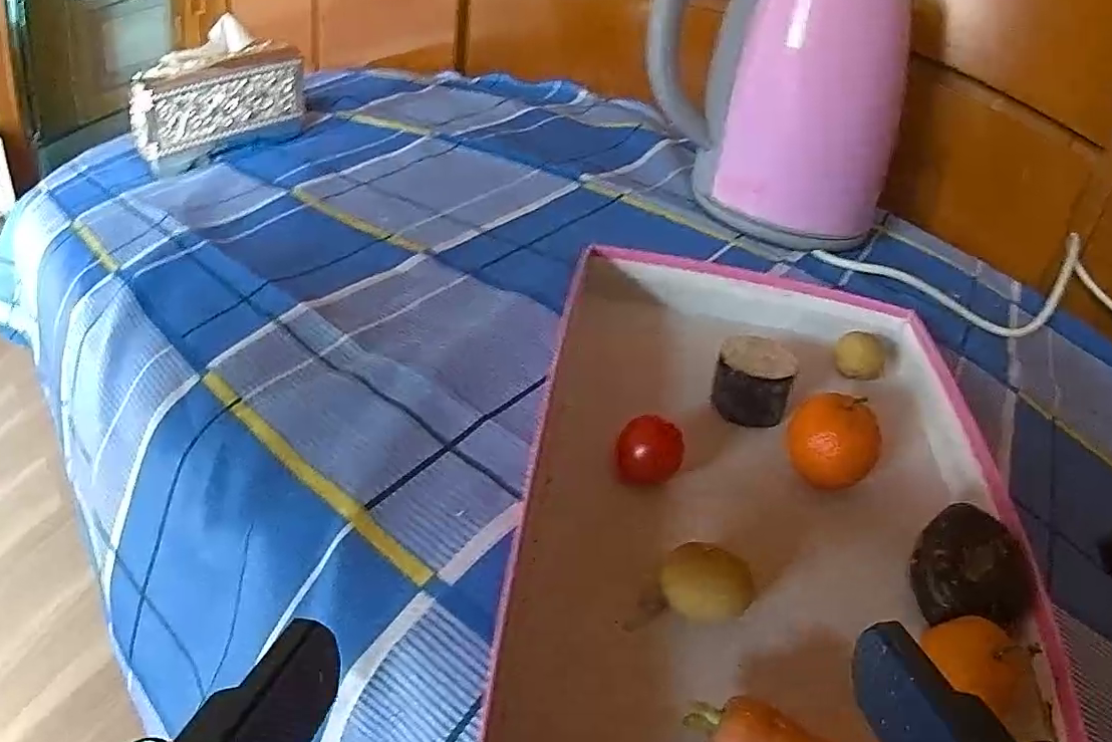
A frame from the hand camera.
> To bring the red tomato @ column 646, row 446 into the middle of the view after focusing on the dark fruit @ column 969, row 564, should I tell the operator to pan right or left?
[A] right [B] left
[B]
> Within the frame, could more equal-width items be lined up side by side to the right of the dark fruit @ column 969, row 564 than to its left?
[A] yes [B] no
[B]
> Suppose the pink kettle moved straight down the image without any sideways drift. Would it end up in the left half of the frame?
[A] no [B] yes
[A]
